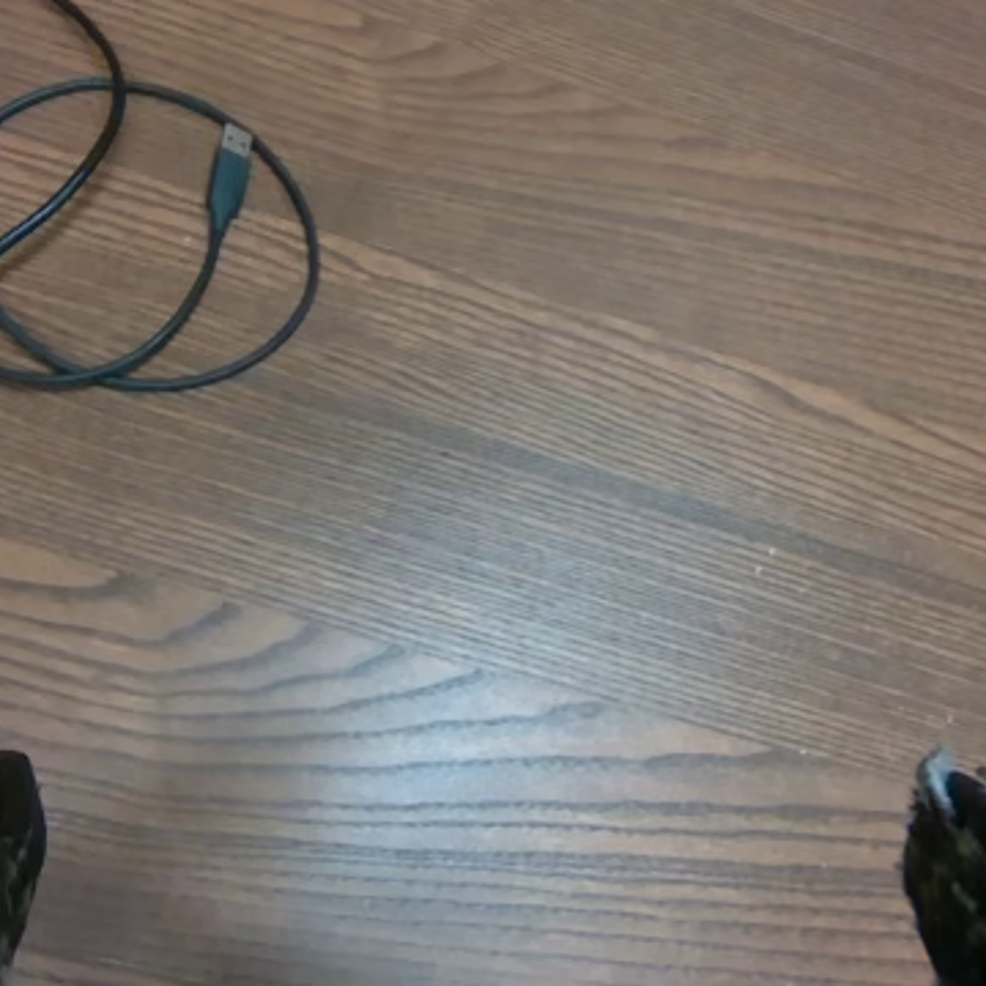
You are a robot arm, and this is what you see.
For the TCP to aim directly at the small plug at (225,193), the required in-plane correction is 109mm to the left and 23mm up.
